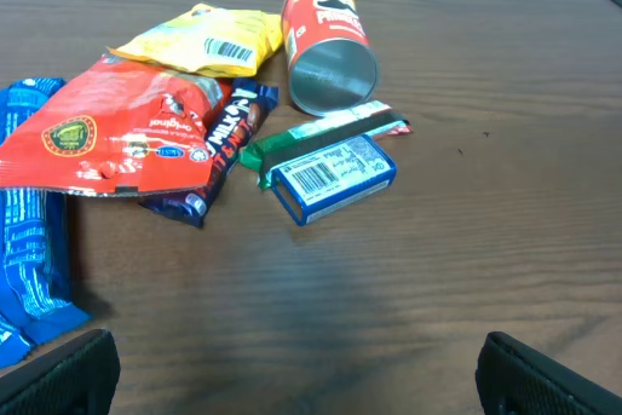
- In standard pixel coordinates, does the blue packet seen at [21, 311] have a smaller x-coordinate than the can seen at [330, 56]?
= yes
- Would choosing the blue packet seen at [21, 311] be an error if the request was for whichever of the blue packet seen at [21, 311] and the can seen at [330, 56] is further right in the image?
= yes
- If the two objects were actually the same size, which would look smaller in the image, the blue packet seen at [21, 311] or the can seen at [330, 56]?
= the can
- If the photo were read like a map with north at the top, which of the blue packet seen at [21, 311] or the can seen at [330, 56] would be further north?
= the can
- Which of the blue packet seen at [21, 311] or the can seen at [330, 56] has the larger y coordinate if y increases downward in the image?
= the blue packet
